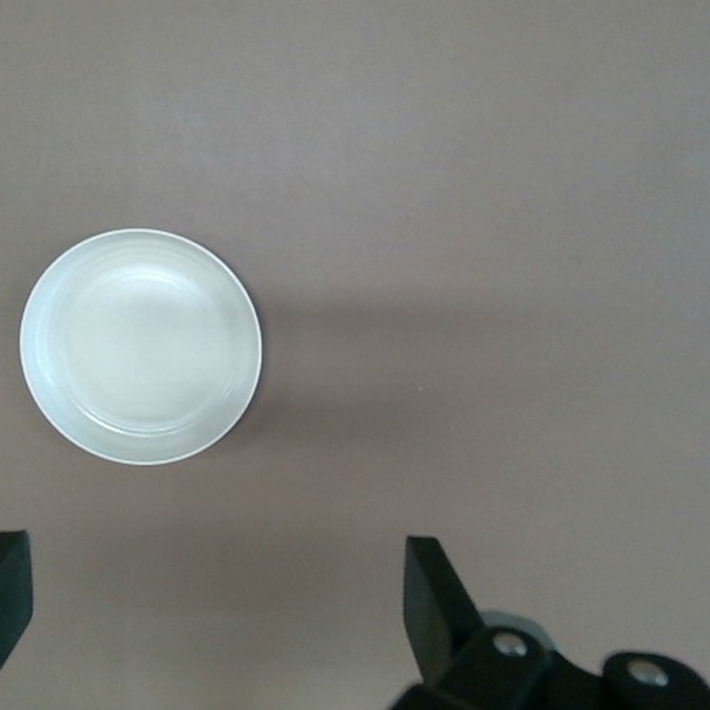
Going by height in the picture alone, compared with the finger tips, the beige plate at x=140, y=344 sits higher.
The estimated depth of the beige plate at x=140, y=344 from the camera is 54.4 cm.
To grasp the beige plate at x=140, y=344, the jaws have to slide left.
